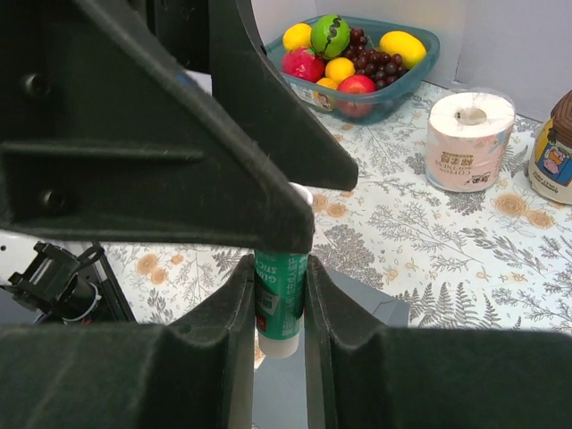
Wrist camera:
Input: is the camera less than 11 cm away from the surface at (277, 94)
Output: no
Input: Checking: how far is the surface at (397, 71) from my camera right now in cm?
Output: 64.8 cm
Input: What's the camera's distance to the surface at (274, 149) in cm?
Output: 17.1 cm
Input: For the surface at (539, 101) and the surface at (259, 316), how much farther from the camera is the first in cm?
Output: 45.7 cm
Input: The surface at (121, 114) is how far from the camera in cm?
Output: 9.1 cm
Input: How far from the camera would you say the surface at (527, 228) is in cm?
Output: 47.2 cm
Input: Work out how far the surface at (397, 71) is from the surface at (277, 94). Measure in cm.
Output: 57.0 cm
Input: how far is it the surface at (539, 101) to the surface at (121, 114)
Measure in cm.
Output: 70.9 cm
